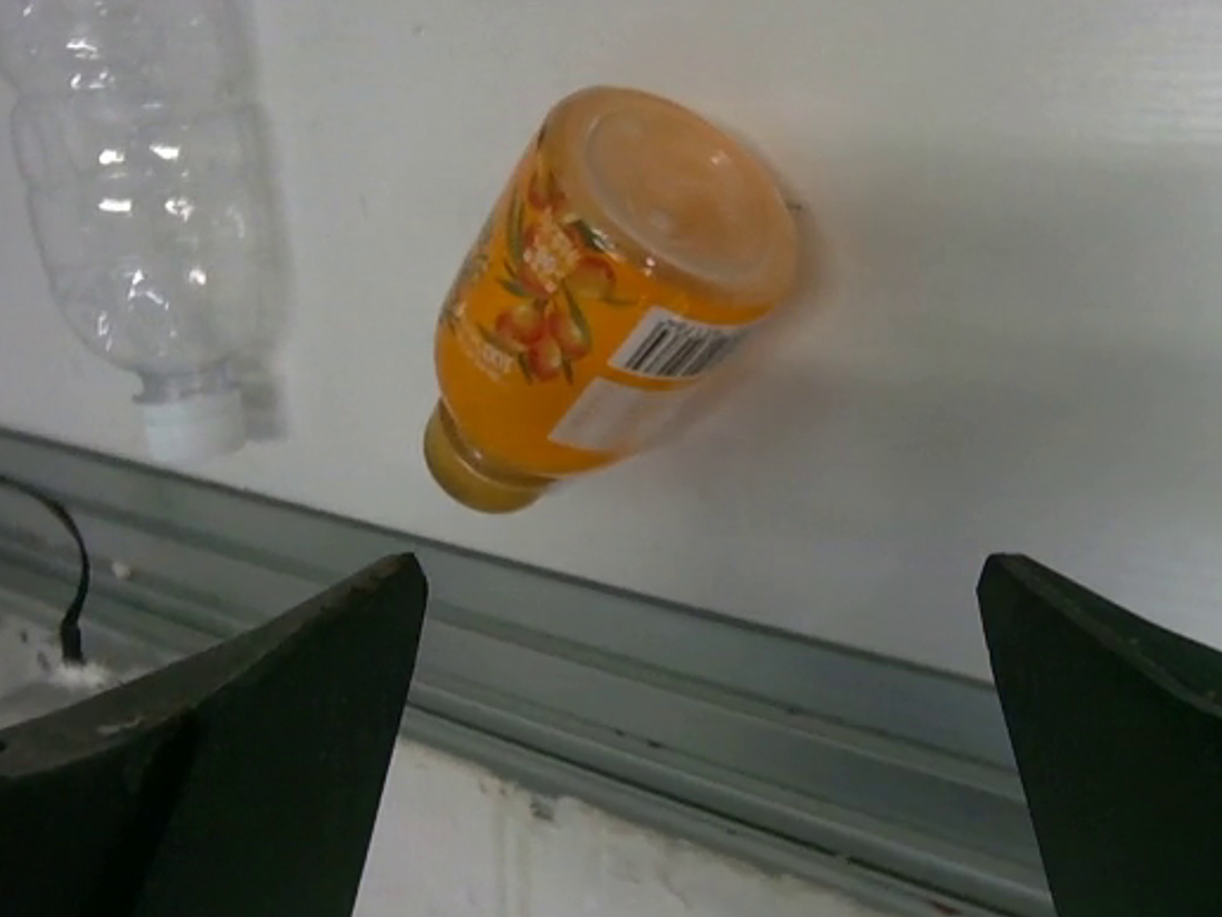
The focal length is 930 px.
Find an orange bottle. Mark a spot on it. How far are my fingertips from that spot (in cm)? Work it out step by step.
Where the fingertips would meet: at (697, 577), depth ≈ 14.9 cm
Orange bottle: at (607, 292), depth ≈ 18.3 cm
Forward = object depth - fingertip depth = 18.3 - 14.9 = 3.4 cm
Right of the fingertips ≈ -1.8 cm
Down from the fingertips ≈ -5.0 cm
Straight-line distance = √(forward² + right² + down²) = √(3.4² + (-1.8)² + (-5.0)²) = 6.3 cm
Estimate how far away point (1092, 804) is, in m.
0.11
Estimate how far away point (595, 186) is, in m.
0.18
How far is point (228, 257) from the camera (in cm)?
32.2
